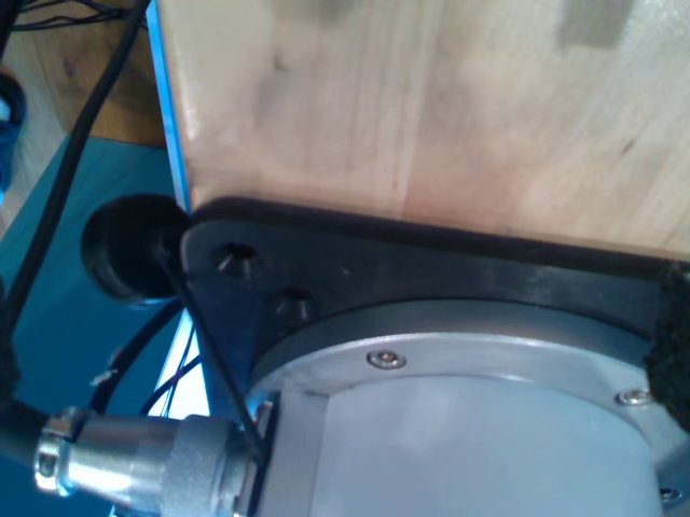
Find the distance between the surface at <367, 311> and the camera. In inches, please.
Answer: It's about 5.4 inches away.
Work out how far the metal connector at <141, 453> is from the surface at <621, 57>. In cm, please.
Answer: Best guess: 12.4 centimeters.
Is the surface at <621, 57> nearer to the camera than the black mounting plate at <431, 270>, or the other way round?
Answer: The surface at <621, 57> is closer.
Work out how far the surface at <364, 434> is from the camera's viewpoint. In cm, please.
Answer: It's about 13.6 centimeters away.
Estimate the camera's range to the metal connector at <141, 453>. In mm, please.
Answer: The camera is 148 millimeters from the metal connector at <141, 453>.
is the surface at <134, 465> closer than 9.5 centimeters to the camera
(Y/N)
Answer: N
